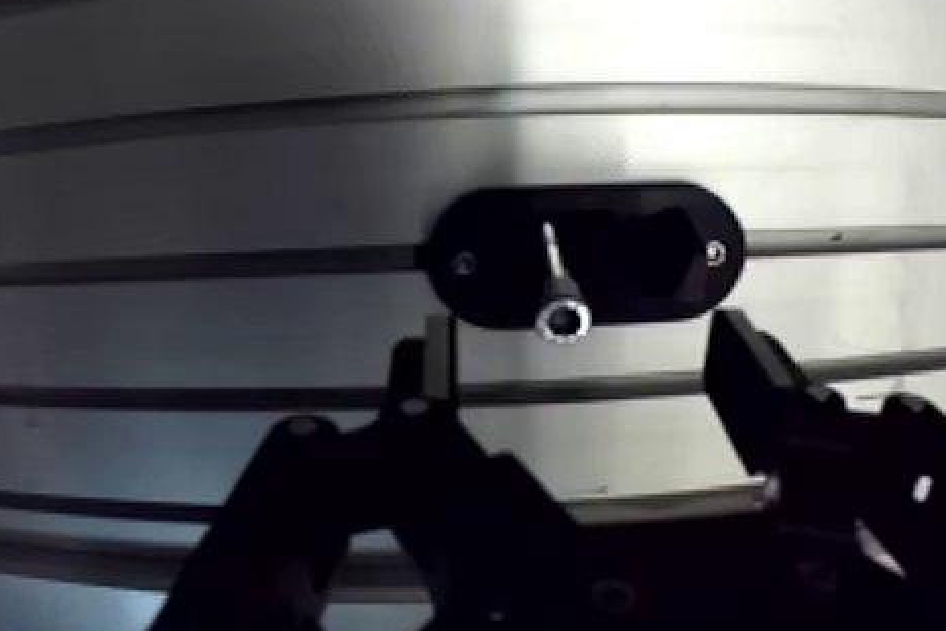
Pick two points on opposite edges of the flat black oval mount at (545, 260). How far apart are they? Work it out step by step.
Real span ≈ 10.8 cm
Opposite edges: (418, 264), (745, 254)
Span in the image = sqrt((745 - 418)^2 + (264 - 254)^2) = 327 px
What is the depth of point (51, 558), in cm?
28.8
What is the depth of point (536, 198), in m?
0.246
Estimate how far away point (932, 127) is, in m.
0.242
